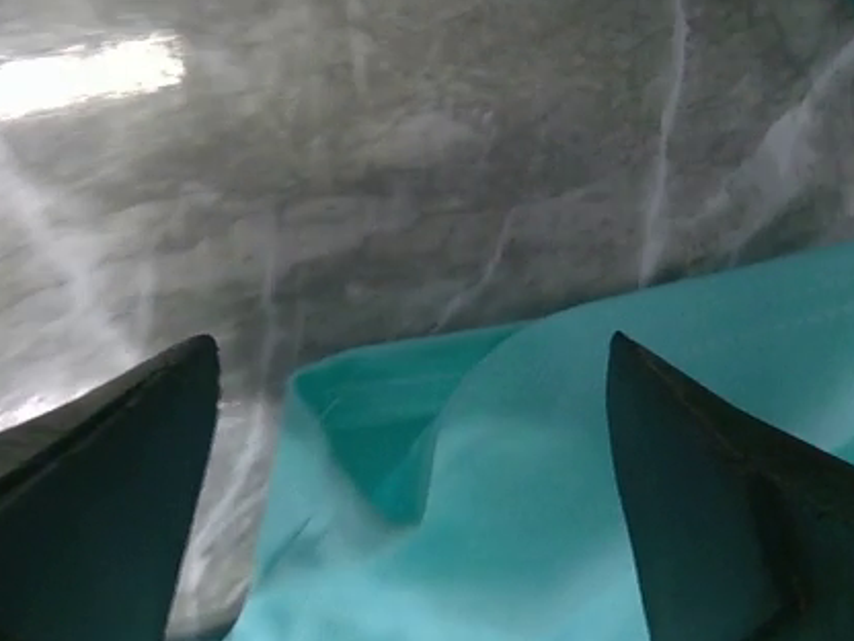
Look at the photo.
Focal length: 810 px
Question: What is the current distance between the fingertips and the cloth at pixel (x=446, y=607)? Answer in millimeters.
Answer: Looks like 59 millimeters.

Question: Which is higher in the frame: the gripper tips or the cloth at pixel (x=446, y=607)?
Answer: In the frame, the gripper tips appear higher than the cloth at pixel (x=446, y=607).

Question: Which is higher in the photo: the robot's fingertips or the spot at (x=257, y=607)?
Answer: The robot's fingertips are higher in the photo.

